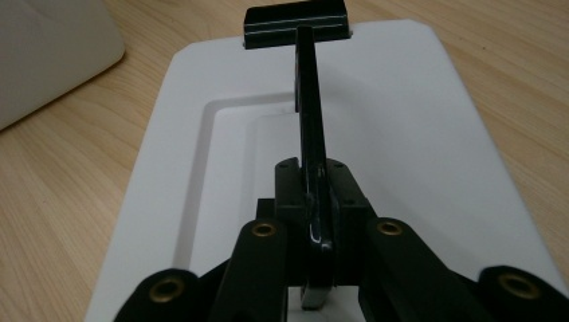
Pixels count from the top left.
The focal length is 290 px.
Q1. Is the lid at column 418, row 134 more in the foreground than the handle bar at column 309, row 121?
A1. Nope

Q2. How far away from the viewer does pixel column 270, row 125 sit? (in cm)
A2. 18.4cm

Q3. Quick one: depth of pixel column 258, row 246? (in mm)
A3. 65mm

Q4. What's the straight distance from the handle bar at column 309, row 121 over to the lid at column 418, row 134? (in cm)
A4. 10.1cm

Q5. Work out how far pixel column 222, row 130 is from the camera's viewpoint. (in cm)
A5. 19.8cm

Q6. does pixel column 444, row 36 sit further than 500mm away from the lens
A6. Nope

